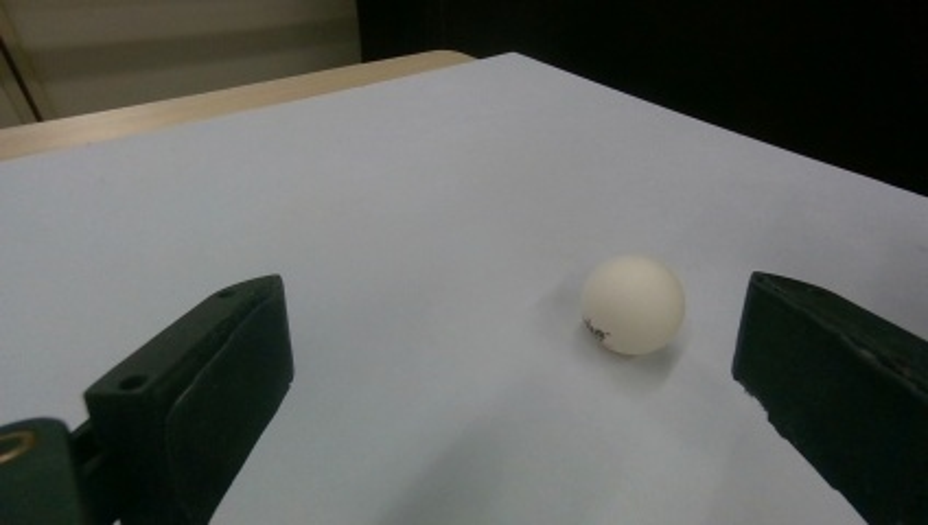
- To grasp the white ball seen at (633,289), what opening width is needed? In inches, please. Number only.
= 1.5
- depth of the white ball seen at (633,289)
In inches, please. Number only.
= 7.0
